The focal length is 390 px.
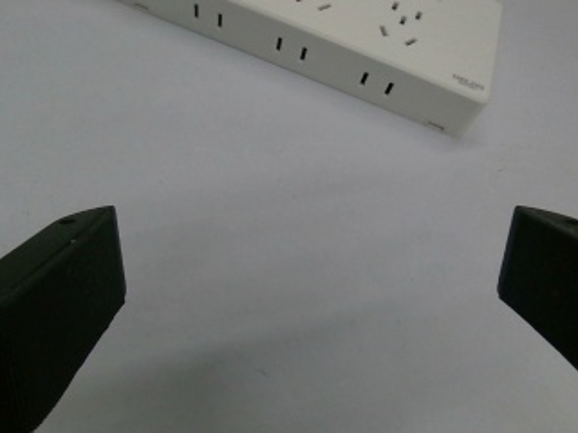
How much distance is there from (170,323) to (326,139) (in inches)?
4.07

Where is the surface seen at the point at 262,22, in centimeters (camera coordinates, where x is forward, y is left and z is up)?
(18.3, 1.2, 9.1)

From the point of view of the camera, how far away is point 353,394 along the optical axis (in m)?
0.13

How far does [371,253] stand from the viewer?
6.13 inches

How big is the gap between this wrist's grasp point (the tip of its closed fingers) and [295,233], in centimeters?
4.3

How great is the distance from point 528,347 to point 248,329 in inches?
4.17

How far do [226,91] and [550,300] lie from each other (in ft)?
0.50

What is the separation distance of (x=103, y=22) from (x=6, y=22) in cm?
4.3

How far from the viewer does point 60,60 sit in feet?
0.58

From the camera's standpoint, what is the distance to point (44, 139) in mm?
155

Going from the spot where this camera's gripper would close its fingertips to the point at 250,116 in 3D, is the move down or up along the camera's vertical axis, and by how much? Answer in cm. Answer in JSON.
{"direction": "up", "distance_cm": 4.8}

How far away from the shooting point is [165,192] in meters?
0.15

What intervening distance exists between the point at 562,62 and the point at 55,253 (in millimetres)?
290

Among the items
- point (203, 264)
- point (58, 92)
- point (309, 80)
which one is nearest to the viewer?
point (203, 264)

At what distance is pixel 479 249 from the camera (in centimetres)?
16.5

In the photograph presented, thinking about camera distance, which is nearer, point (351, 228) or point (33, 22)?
point (351, 228)

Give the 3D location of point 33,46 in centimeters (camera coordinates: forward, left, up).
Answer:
(17.8, 11.7, 7.8)

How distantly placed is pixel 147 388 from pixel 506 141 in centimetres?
19.6

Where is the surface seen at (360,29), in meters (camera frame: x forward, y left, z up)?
(0.184, -0.033, 0.088)

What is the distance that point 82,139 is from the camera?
0.16m

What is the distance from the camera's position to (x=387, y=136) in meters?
0.19

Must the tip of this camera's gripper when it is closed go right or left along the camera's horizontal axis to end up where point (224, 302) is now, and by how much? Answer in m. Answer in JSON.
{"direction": "left", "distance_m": 0.031}

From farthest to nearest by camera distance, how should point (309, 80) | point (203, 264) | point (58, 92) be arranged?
point (309, 80) → point (58, 92) → point (203, 264)

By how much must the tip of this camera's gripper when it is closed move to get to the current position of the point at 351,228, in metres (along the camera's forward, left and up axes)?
(0.048, -0.016, -0.003)

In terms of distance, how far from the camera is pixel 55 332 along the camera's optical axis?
67 millimetres

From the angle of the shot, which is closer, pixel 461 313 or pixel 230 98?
pixel 461 313

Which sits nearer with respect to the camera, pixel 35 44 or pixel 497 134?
pixel 35 44
